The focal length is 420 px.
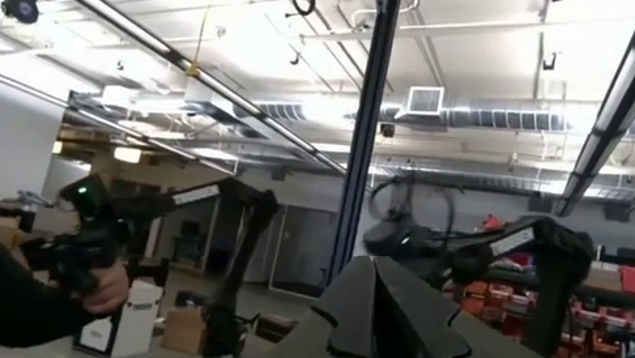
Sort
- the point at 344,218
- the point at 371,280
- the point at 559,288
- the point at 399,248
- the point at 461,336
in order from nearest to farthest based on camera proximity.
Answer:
1. the point at 461,336
2. the point at 371,280
3. the point at 399,248
4. the point at 559,288
5. the point at 344,218

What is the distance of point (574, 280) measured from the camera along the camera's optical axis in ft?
2.17

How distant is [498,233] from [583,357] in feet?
5.89

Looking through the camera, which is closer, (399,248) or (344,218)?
(399,248)

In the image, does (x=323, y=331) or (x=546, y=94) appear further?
(x=546, y=94)

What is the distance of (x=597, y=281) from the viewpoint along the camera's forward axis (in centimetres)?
197.9

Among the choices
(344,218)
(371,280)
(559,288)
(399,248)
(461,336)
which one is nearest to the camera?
(461,336)

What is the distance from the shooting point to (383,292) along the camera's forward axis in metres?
0.08

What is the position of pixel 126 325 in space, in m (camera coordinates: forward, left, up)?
(3.225, 1.476, -1.136)

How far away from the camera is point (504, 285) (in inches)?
89.00

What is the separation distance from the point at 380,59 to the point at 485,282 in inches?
74.77

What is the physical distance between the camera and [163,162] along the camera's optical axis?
5290 mm

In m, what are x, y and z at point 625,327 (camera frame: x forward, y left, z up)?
(1.864, -1.420, -0.684)

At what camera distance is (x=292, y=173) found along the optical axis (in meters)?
5.22

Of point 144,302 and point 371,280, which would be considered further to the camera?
point 144,302

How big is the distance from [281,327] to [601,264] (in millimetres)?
3023

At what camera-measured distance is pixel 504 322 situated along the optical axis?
7.217 ft

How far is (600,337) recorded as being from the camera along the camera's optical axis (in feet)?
6.24

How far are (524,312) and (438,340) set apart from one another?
2414 mm

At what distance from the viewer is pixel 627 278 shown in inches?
75.60

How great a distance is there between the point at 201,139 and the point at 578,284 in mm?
5043

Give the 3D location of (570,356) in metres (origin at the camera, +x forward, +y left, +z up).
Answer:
(1.937, -1.211, -0.848)

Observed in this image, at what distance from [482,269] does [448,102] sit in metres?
3.35
